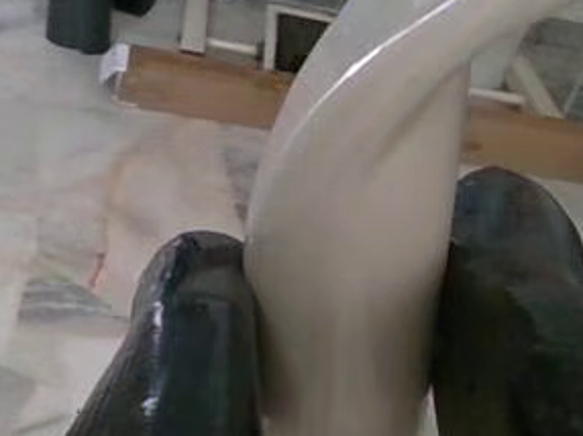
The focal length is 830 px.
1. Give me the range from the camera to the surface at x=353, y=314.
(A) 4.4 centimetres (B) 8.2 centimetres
(B) 8.2 centimetres
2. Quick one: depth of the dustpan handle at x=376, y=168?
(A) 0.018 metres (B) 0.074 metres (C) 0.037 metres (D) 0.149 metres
(B) 0.074 metres
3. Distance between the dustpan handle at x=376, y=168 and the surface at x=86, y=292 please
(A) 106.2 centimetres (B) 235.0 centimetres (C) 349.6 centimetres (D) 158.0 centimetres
(A) 106.2 centimetres
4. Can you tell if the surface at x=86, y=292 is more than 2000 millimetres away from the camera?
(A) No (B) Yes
(A) No
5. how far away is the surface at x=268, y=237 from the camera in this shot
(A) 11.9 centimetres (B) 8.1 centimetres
(B) 8.1 centimetres
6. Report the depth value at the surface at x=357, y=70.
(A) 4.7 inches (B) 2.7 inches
(B) 2.7 inches
